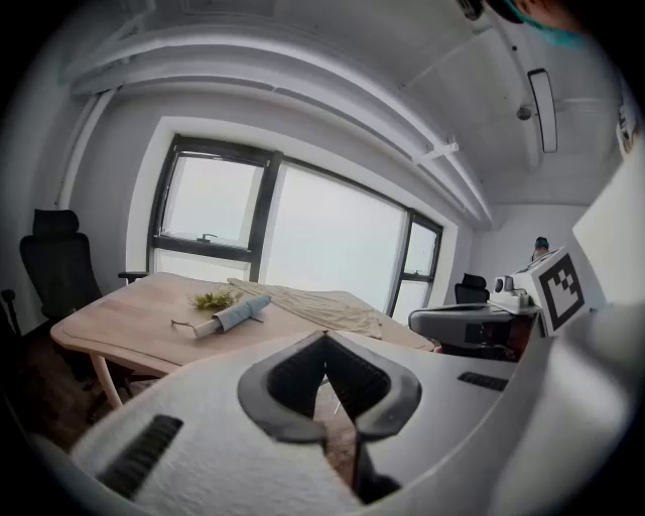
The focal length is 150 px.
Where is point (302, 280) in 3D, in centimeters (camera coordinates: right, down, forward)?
(-18.8, 23.1, 144.2)

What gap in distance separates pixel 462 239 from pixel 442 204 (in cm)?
92.0

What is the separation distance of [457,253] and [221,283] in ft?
9.950

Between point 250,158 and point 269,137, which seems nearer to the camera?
point 269,137

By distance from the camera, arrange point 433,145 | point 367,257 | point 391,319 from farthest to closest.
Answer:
point 367,257, point 433,145, point 391,319

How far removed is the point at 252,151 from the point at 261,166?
15.7 cm

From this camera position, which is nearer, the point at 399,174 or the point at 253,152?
the point at 253,152

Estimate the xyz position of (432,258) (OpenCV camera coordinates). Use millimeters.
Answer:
(1858, 31, 2233)

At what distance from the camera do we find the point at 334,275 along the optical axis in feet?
5.140

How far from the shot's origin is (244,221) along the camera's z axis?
116.6 centimetres

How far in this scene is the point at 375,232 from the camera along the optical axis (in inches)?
67.43

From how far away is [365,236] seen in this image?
5.452ft

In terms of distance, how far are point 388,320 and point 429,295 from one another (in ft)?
6.834

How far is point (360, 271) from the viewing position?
1.691 m

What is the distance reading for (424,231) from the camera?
2062 mm

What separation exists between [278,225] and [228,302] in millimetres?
866

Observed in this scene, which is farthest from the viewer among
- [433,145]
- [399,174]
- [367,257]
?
[367,257]

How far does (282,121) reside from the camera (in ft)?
2.784

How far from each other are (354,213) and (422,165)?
849 mm

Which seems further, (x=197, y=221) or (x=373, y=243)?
(x=373, y=243)

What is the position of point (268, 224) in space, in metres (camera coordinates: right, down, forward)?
(-0.456, -0.276, 1.234)

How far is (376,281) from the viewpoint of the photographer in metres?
1.811

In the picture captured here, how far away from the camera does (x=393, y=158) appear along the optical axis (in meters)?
1.238
